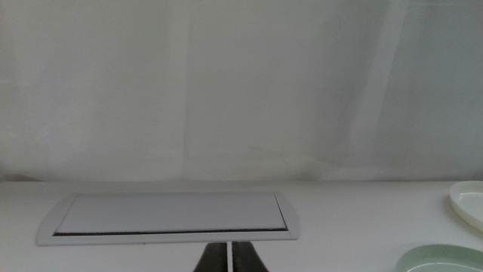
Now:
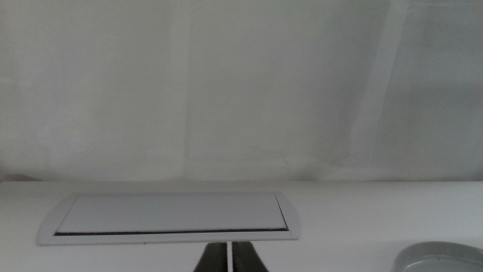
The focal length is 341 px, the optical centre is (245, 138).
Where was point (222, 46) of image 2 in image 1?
[221, 46]
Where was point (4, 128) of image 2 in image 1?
[3, 128]
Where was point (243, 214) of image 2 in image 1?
[242, 214]
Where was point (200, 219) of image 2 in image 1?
[199, 219]
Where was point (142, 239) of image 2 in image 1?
[141, 240]
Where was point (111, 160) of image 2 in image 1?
[110, 160]
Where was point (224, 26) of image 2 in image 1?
[223, 26]
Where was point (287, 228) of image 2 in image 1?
[286, 228]
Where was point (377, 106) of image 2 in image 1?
[377, 106]
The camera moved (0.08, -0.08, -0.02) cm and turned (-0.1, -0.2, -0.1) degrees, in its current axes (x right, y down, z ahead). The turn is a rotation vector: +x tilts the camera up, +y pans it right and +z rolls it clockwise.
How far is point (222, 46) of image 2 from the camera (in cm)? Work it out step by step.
Match in image 1: (221, 46)
Lens distortion: small
With the camera's turn undone = (221, 46) rotated by (0.1, 0.2, 0.1) degrees = (222, 45)
Shift in y = 45 - 46 = -1 px, too small to triangulate
Estimated depth ≈ 49.8 cm
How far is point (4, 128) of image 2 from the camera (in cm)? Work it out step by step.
Match in image 1: (3, 128)
Lens distortion: small
With the camera's turn undone = (3, 128) rotated by (0.1, 0.2, 0.1) degrees = (5, 127)
Shift in x = 5 - 4 = 1 px, too small to triangulate
Estimated depth ≈ 53.0 cm
